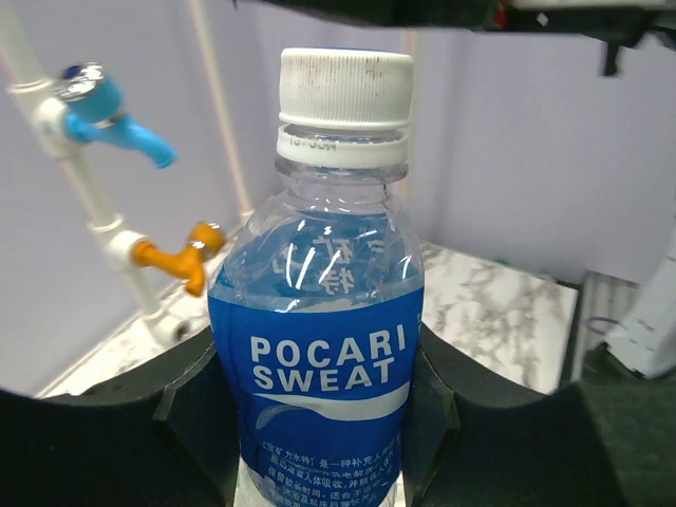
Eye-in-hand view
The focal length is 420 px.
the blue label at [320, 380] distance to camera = 4 inches
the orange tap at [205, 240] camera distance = 18 inches
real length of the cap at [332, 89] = 1 inch
